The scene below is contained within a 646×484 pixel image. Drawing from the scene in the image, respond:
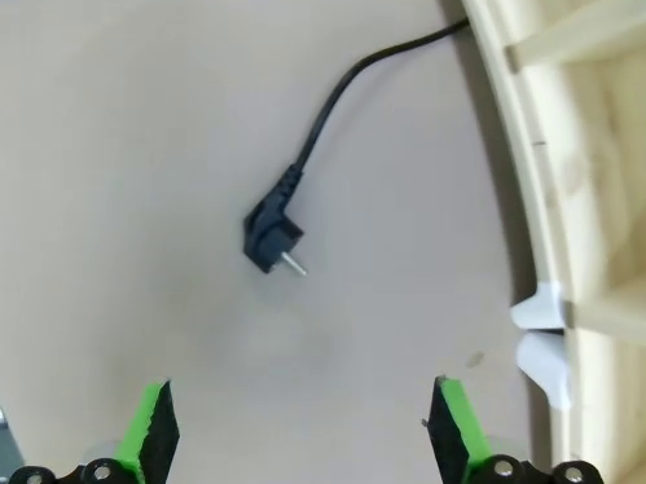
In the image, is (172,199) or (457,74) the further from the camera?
(457,74)

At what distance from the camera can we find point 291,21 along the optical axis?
1.038ft

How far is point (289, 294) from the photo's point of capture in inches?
12.45

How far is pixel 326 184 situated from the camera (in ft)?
1.060

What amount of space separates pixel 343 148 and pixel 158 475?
0.261m

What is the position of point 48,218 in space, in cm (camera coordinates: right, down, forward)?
(-18.0, -1.7, 27.2)

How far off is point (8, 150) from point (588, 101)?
41.5 centimetres

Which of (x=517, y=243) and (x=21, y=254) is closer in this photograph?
(x=21, y=254)

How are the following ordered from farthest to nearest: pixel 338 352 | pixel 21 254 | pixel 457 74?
pixel 457 74 → pixel 338 352 → pixel 21 254

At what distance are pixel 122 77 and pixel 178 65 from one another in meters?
0.039

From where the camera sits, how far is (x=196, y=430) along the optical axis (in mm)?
299

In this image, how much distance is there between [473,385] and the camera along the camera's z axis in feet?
1.171

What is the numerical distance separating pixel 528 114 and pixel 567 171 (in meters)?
0.048

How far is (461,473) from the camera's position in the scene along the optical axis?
10.4 centimetres

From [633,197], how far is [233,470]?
37.1cm

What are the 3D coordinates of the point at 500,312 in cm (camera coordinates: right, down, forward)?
(14.5, 5.6, 36.2)

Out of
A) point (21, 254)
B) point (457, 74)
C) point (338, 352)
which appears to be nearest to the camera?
point (21, 254)

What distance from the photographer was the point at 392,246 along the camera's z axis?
33.6 cm

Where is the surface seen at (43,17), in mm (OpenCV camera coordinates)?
(-197, -165, 267)

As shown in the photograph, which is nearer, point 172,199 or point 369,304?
point 172,199

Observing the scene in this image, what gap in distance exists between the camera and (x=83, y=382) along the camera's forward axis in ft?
0.912

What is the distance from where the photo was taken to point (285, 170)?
1.035ft

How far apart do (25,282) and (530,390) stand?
16.13 inches
